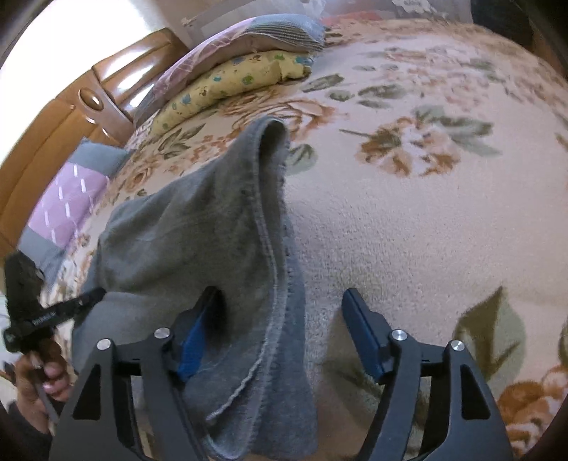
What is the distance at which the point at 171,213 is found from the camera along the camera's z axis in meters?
0.138

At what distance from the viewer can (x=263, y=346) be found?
0.080 meters

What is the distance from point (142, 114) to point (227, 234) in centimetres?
66.4

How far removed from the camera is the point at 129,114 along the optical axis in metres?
0.816

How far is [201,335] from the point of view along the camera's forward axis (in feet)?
0.268

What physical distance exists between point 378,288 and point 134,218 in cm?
21.3

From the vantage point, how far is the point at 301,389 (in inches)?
3.42

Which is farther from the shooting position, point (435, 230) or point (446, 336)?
point (435, 230)

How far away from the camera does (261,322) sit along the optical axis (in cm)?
8.9

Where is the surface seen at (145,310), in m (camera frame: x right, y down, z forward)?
(-0.096, 0.054, 0.127)

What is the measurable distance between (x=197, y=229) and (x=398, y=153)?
171 mm

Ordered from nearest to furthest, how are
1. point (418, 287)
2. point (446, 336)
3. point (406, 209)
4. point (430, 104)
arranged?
point (446, 336)
point (418, 287)
point (406, 209)
point (430, 104)

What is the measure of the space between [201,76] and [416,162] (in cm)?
51.8

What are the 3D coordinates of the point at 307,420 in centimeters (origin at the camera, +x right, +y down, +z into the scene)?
(1.2, 8.9, 7.6)

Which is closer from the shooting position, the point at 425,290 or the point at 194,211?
the point at 425,290

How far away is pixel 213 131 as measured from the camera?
366mm

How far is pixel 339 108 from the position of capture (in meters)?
0.236

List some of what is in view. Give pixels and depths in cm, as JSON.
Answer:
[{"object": "pants", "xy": [220, 227], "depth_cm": 11.1}, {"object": "bare blanket", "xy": [408, 231], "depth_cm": 12.5}]
